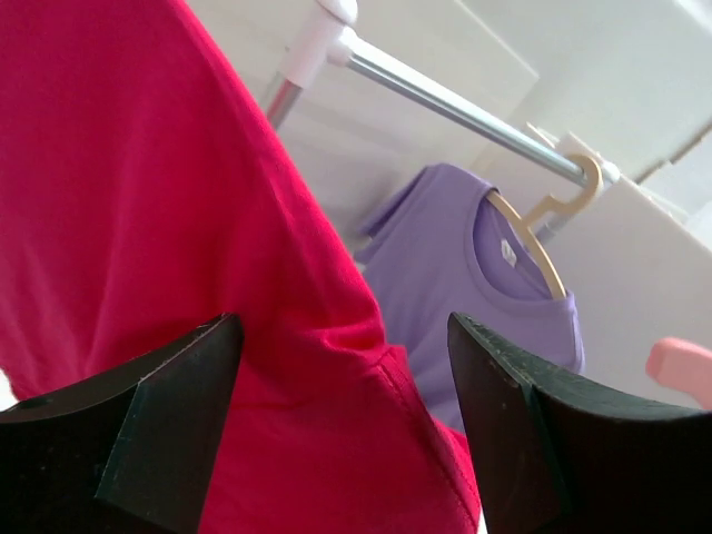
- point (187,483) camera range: 10cm
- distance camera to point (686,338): 62cm
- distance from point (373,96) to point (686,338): 58cm
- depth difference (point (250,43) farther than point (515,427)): 43cm
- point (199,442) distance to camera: 11cm
